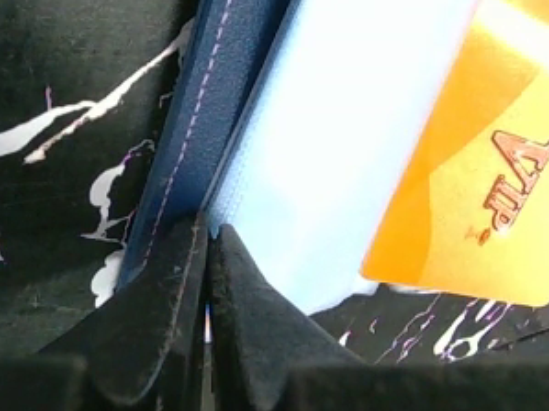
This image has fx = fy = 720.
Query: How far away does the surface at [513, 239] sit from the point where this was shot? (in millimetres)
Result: 191 millimetres
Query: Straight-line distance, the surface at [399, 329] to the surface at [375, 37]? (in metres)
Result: 0.148 metres
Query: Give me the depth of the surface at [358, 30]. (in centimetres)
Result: 12.6 centimetres
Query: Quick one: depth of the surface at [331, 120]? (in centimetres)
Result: 13.8 centimetres
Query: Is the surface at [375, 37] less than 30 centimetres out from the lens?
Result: yes
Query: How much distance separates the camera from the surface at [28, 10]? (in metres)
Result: 0.098 metres
